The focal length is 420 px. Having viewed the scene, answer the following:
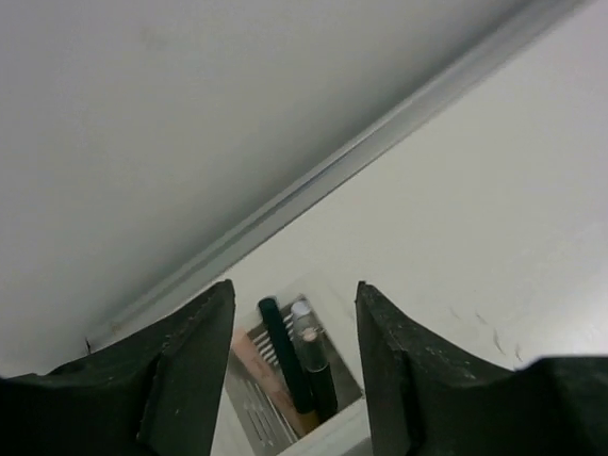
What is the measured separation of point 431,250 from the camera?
387 mm

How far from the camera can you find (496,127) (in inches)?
16.37

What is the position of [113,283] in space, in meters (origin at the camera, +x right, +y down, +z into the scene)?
(-0.218, 0.064, 0.479)

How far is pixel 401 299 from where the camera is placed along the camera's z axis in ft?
1.242

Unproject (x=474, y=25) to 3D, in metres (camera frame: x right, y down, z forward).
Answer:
(0.197, -0.234, 0.479)

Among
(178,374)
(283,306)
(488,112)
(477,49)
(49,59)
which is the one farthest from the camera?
(477,49)

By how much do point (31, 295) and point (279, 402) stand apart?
1.019 feet

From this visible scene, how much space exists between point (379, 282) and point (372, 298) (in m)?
0.275

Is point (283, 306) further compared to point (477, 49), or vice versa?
point (477, 49)

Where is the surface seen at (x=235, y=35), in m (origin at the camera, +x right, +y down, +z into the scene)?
(-0.057, -0.162, 0.356)

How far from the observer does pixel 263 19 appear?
1.177ft

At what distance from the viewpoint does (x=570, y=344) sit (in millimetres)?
317

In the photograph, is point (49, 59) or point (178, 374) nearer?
point (178, 374)

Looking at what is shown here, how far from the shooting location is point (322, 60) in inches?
16.30

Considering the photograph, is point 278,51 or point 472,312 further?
point 278,51

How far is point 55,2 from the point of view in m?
0.282

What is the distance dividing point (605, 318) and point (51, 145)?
0.462m

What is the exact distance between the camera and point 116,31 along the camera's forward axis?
31.0 centimetres

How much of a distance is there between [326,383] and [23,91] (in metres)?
0.299

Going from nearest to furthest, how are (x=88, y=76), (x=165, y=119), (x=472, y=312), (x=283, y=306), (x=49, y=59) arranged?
(x=283, y=306) < (x=49, y=59) < (x=88, y=76) < (x=472, y=312) < (x=165, y=119)

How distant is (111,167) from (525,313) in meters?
0.382

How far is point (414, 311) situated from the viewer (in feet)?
1.213

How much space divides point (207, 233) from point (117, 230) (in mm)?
100
